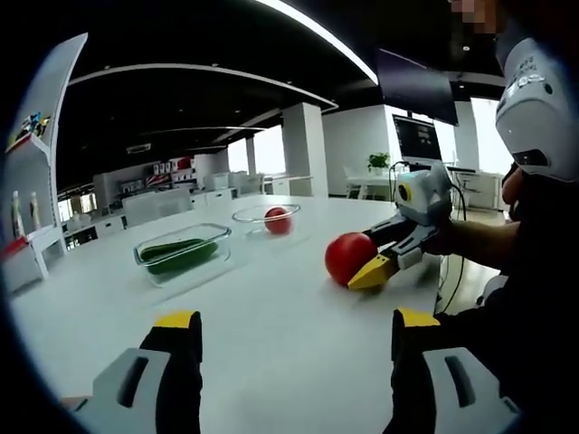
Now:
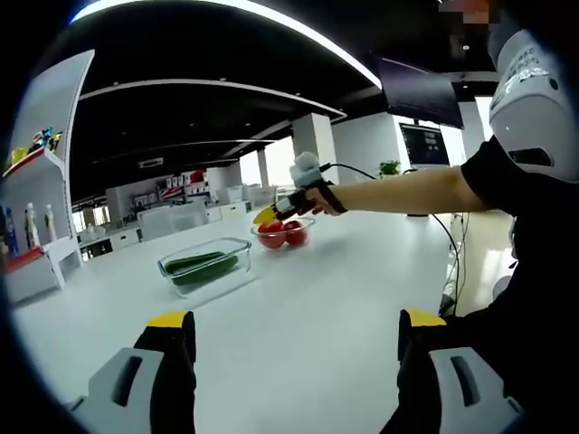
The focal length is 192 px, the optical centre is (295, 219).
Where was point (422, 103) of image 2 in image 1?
[418, 98]
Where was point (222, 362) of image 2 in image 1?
hidden
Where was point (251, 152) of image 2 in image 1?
[240, 139]
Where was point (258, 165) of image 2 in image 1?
[246, 152]
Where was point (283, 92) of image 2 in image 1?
[275, 80]
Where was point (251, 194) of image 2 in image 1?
[238, 182]
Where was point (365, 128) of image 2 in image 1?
[356, 120]
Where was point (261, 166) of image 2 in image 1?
[249, 154]
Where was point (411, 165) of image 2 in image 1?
[402, 157]
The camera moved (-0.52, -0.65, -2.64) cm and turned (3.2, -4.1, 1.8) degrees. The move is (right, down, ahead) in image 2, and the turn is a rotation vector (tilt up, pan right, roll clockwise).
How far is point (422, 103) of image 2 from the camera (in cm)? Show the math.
Match in image 1: (418, 98)
Lens distortion: too large to triangulate
Depth ~ 65.4 cm
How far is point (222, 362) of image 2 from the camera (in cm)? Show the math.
Match in image 1: hidden, so can't triangulate
Depth ~ 15.7 cm
